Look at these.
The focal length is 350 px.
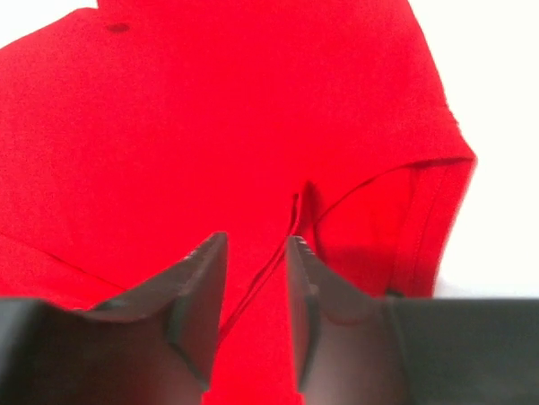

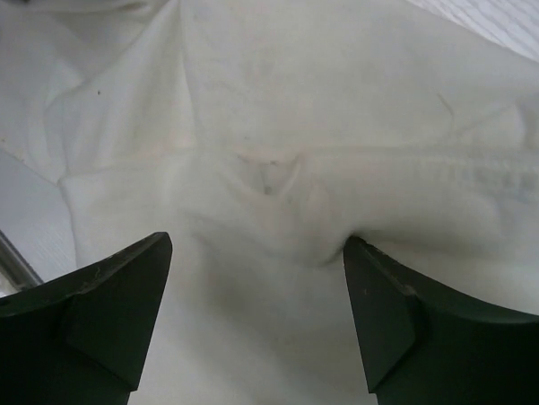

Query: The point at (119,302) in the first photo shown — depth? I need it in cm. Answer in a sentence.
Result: The point at (119,302) in the first photo shown is at a depth of 7.8 cm.
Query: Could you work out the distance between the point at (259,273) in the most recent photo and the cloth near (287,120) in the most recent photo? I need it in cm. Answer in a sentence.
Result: The real-world distance between the point at (259,273) in the most recent photo and the cloth near (287,120) in the most recent photo is approximately 8.4 cm.
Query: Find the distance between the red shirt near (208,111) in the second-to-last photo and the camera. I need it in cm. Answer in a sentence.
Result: The red shirt near (208,111) in the second-to-last photo sits 24.7 cm from the camera.
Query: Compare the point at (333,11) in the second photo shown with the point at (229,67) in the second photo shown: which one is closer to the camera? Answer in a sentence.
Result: Out of the point at (333,11) in the second photo shown and the point at (229,67) in the second photo shown, closest to the camera is the point at (333,11) in the second photo shown.
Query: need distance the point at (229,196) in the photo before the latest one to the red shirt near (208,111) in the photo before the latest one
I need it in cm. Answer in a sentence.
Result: From the point at (229,196) in the photo before the latest one to the red shirt near (208,111) in the photo before the latest one it is 6.1 cm.
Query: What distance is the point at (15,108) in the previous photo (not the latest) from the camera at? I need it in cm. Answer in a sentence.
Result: The point at (15,108) in the previous photo (not the latest) has a depth from the camera of 39.3 cm.
